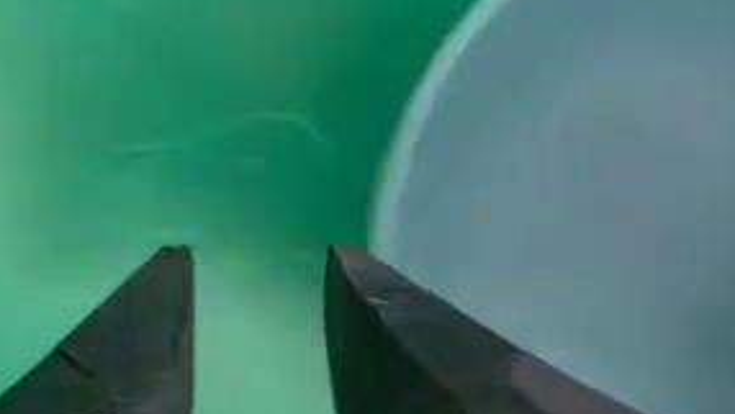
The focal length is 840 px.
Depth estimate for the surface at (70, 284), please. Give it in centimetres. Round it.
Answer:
22 centimetres
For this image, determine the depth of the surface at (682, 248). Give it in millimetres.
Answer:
208 millimetres
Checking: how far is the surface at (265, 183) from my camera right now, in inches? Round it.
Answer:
9 inches
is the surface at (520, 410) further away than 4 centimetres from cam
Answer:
yes
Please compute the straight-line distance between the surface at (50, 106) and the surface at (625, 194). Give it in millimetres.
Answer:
144 millimetres
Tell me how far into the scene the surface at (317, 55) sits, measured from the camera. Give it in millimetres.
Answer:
226 millimetres
